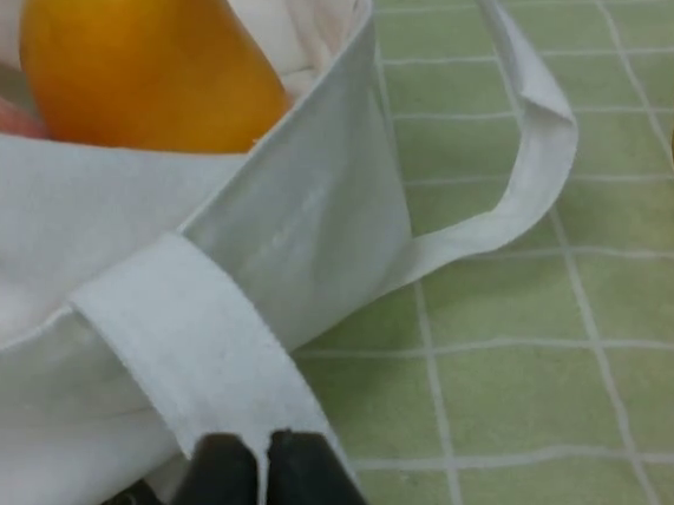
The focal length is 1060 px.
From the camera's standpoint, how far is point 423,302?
0.332m

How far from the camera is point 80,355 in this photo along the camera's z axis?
0.663 ft

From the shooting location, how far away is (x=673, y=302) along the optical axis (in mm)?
335

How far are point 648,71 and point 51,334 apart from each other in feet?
1.003

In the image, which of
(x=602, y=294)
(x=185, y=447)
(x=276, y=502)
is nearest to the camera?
(x=276, y=502)

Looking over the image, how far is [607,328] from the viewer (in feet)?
1.069

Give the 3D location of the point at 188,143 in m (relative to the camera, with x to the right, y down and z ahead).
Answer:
(-0.039, -0.029, 0.278)

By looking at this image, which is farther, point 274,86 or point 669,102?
point 669,102

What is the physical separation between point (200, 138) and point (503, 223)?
0.097 metres

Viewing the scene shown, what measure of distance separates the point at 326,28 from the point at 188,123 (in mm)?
48

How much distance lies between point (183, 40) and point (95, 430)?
0.101 metres

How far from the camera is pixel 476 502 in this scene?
0.916ft

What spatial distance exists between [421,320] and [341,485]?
0.226 m

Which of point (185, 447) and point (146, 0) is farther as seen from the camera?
point (146, 0)

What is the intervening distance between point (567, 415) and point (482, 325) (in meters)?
0.039

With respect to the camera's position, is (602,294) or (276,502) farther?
(602,294)

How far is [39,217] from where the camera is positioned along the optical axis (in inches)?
7.78

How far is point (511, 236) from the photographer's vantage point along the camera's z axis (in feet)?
1.030

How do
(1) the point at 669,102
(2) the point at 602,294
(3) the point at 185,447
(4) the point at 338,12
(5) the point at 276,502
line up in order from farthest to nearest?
(1) the point at 669,102 → (2) the point at 602,294 → (4) the point at 338,12 → (3) the point at 185,447 → (5) the point at 276,502

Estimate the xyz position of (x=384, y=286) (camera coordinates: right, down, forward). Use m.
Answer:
(0.013, 0.009, 0.302)

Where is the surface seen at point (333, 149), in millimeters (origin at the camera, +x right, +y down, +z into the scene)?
(-1, -24, 248)

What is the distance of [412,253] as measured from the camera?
31.7cm

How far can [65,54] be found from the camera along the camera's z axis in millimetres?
260
